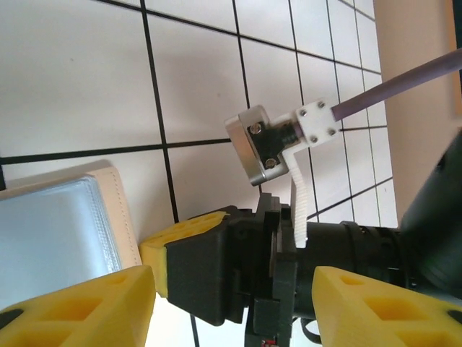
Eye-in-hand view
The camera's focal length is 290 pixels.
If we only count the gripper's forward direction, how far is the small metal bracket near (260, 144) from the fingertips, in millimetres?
62
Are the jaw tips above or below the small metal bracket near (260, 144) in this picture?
below
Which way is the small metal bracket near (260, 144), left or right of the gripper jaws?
right
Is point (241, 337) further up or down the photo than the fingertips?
down
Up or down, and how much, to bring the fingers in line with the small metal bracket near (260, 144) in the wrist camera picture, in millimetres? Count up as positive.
+24
